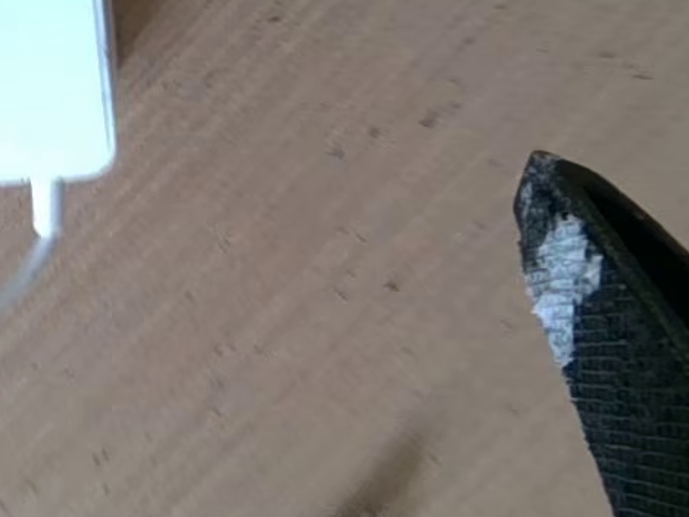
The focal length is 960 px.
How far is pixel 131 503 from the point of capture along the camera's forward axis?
0.24 m

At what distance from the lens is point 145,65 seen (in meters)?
0.22

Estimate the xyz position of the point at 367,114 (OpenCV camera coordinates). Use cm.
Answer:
(0.4, -3.5, 23.7)

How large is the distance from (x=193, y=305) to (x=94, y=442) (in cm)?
4.4

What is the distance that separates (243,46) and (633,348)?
0.14m

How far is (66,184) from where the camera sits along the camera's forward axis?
0.23m

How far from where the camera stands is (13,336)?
0.759 feet

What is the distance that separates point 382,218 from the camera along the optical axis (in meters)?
0.24

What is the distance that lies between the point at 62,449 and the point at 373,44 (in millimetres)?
128

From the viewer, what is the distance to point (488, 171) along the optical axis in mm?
245

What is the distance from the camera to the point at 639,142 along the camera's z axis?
251 millimetres

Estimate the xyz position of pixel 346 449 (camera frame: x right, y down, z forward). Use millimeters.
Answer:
(-1, 49, 252)

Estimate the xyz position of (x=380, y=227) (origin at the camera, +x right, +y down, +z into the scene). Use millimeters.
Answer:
(7, -8, 243)

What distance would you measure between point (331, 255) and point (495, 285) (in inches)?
1.61

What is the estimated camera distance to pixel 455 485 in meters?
0.26

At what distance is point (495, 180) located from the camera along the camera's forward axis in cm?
24.6

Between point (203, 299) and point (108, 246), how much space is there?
0.03 m

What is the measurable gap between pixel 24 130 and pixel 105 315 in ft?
0.26
